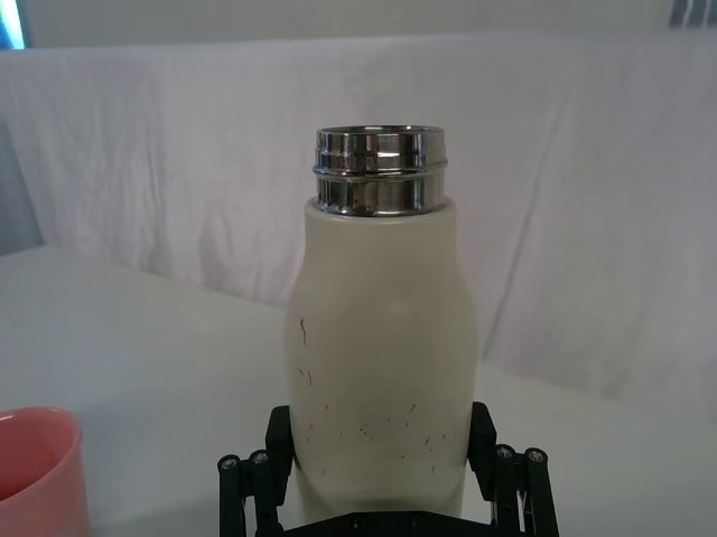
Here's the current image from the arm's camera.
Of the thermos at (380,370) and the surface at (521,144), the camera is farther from the surface at (521,144).
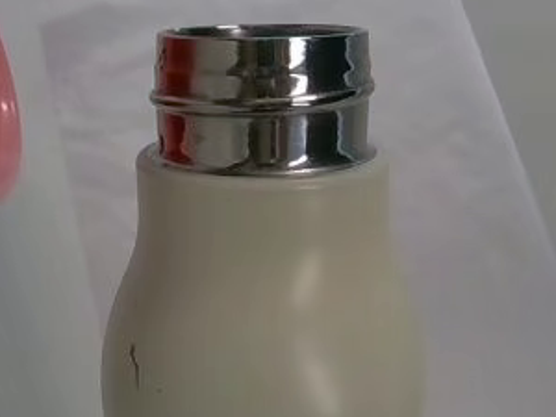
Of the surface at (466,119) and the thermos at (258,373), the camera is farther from the surface at (466,119).
